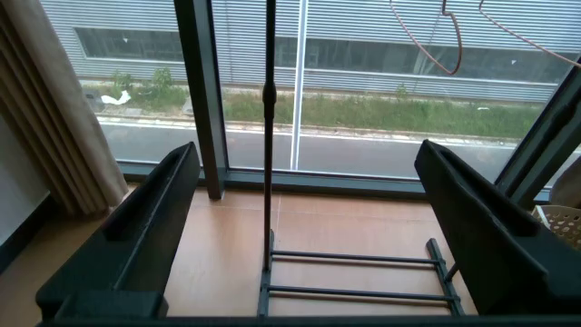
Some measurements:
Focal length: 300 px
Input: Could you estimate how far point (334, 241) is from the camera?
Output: 107.0 cm
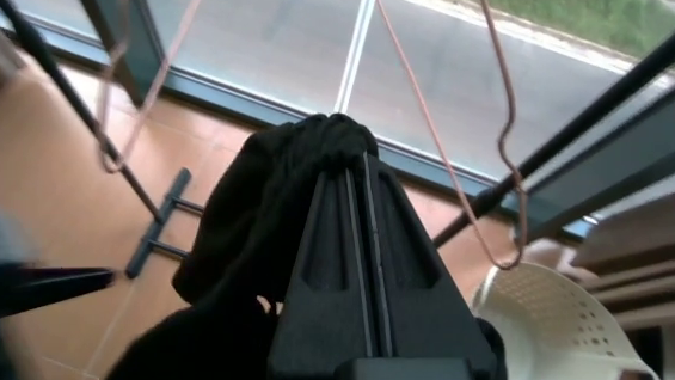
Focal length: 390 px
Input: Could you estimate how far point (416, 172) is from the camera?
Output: 143.9 cm
